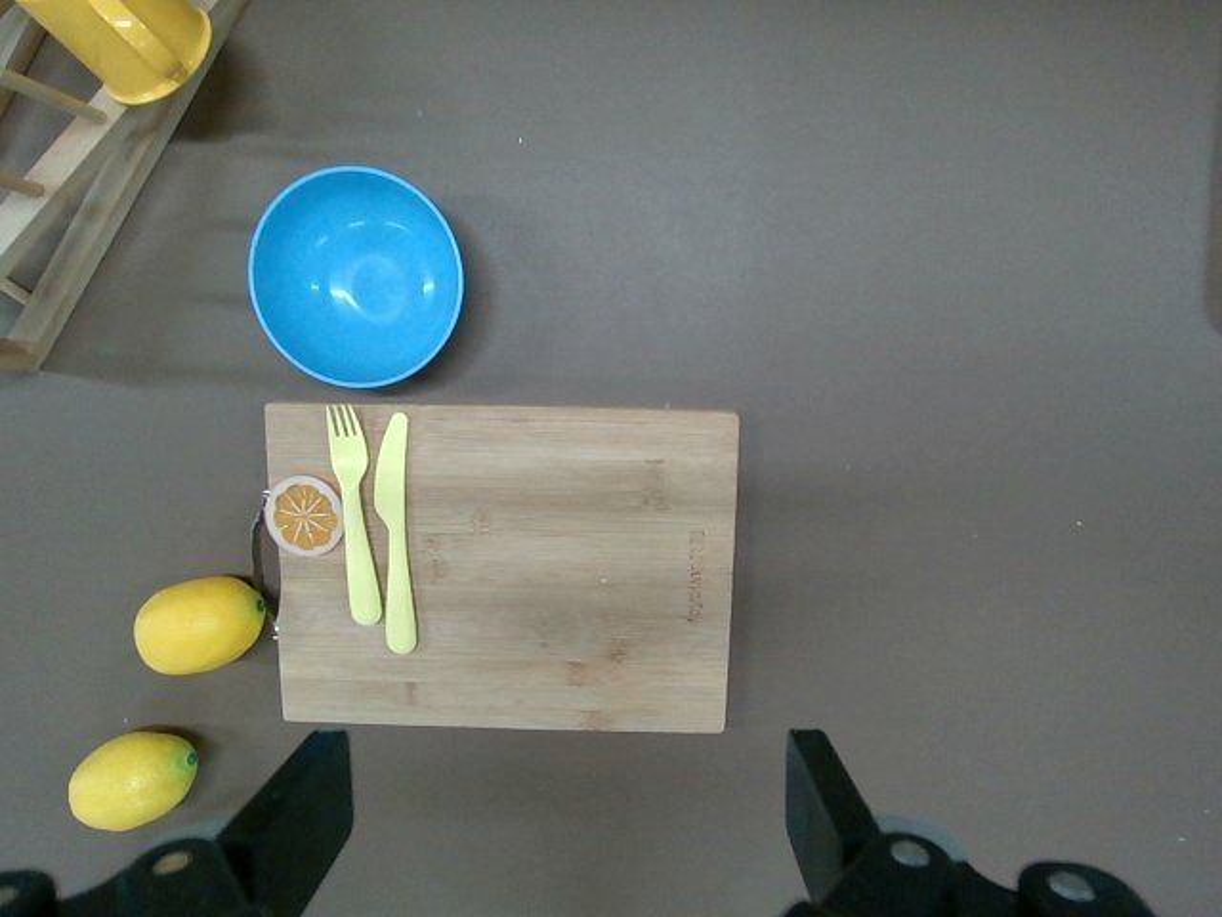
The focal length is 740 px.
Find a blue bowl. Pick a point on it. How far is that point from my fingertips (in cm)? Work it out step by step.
Where the fingertips would meet: pixel (570, 746), depth ≈ 16.4 cm
Blue bowl: pixel (354, 253), depth ≈ 49.3 cm
Forward = object depth - fingertip depth = 49.3 - 16.4 = 32.9 cm
Right of the fingertips ≈ -16.5 cm
Down from the fingertips ≈ -20.5 cm
Straight-line distance = √(forward² + right² + down²) = √(32.9² + (-16.5)² + (-20.5)²) = 42.1 cm
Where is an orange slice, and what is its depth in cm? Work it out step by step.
Position in the image: (302, 516)
Edge pixels: (302, 476), (302, 554)
Size in pixels = 554 - 476 = 78 px
Physical size ≈ 5.6 cm
Distance = focal length · physical size / size in pixels = 740 · 5.6 / 78 = 53.1 cm
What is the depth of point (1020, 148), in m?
0.495
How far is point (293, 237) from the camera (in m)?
0.469
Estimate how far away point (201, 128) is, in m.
0.497
